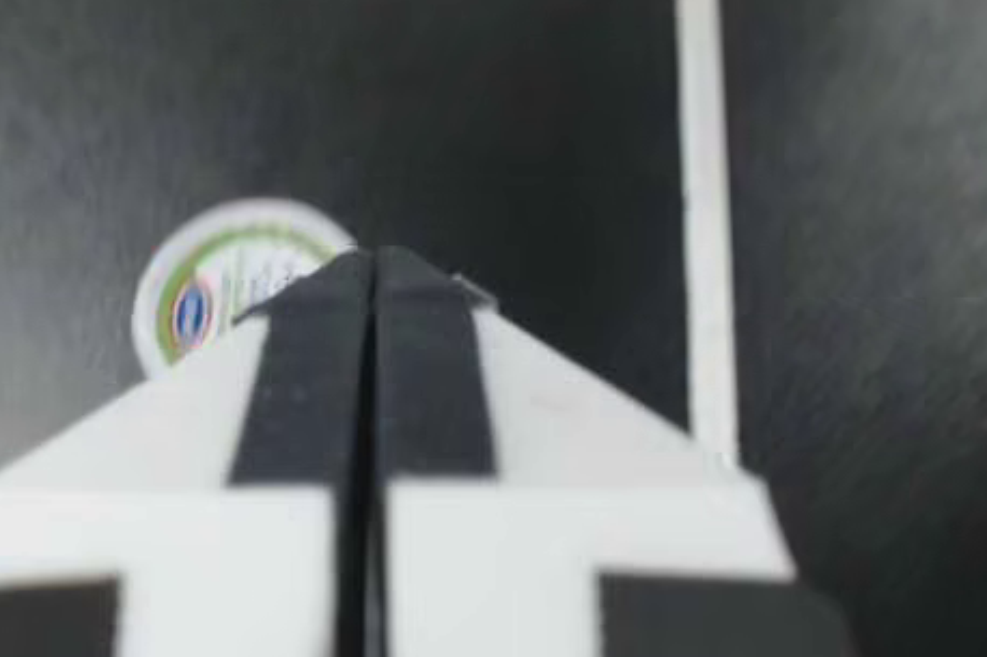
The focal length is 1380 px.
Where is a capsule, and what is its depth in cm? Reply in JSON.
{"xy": [218, 283], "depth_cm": 29.1}
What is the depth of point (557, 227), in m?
0.330
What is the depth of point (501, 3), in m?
0.362
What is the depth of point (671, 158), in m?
0.336
